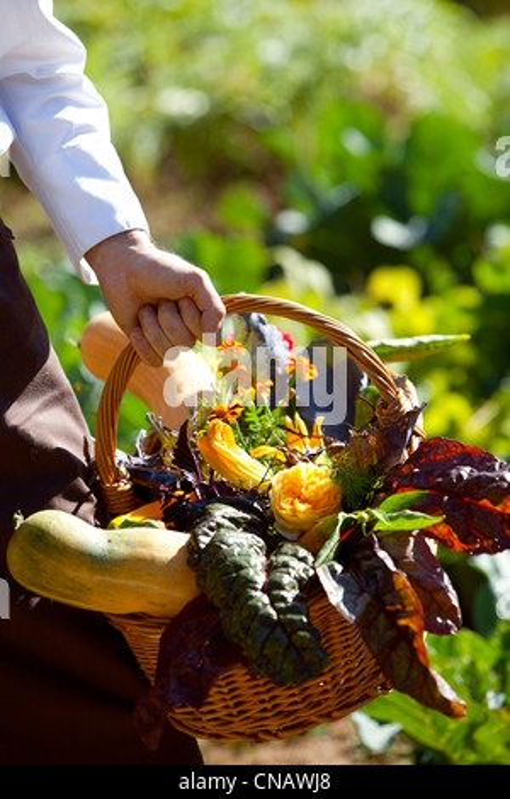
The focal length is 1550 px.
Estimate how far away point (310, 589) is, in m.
1.29
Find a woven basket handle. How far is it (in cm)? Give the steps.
Position in the image: (242, 305)
Endpoints: (99, 413), (368, 345)
Span in the image = √((368 − 99)² + (413 − 345)²) = 277 px
Actual span ≈ 24.8 cm
Distance from the camera = focal length × actual span ÷ span in the image = 1550 × 24.8 ÷ 277 = 138.8 cm
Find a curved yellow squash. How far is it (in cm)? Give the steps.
Position in the image: (102, 565)
Endpoints: (7, 548), (196, 585)
Span in the image = √((196 − 7)² + (585 − 548)²) = 193 px
Actual span ≈ 16.0 cm
Distance from the camera = focal length × actual span ÷ span in the image = 1550 × 16.0 ÷ 193 = 128.5 cm
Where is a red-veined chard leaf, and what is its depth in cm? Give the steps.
Position in the image: (425, 580)
Endpoints: (398, 532), (454, 633)
Span in the image = √((454 − 398)² + (633 − 532)²) = 115 px
Actual span ≈ 9.5 cm
Distance from the camera = focal length × actual span ÷ span in the image = 1550 × 9.5 ÷ 115 = 128.0 cm
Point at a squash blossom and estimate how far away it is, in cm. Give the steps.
Position in the image: (230, 458)
Endpoints: (204, 430), (264, 490)
Span in the image = √((264 − 204)² + (490 − 430)²) = 85 px
Actual span ≈ 7.6 cm
Distance from the camera = focal length × actual span ÷ span in the image = 1550 × 7.6 ÷ 85 = 138.6 cm
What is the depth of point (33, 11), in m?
1.40
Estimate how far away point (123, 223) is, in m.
1.40
